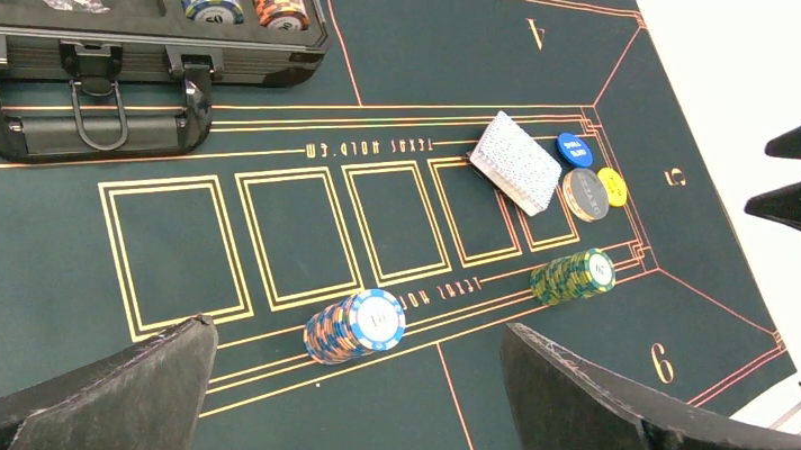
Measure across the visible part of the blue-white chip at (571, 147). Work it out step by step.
Physical size ≈ 4.9 cm
Edge pixels: (559, 135), (589, 165)
Size in the image = √((589 - 559)² + (165 - 135)²) = 42 px
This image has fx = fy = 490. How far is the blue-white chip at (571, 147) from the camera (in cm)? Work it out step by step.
Distance from the camera = focal length · physical size / size in the image = 490 · 4.9 / 42 = 57.2 cm
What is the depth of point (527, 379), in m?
0.127
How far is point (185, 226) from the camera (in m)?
0.335
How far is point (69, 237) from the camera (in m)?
0.300
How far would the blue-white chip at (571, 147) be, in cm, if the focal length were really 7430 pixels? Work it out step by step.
Distance from the camera = focal length · physical size / size in the image = 7430 · 4.9 / 42 = 866.8 cm
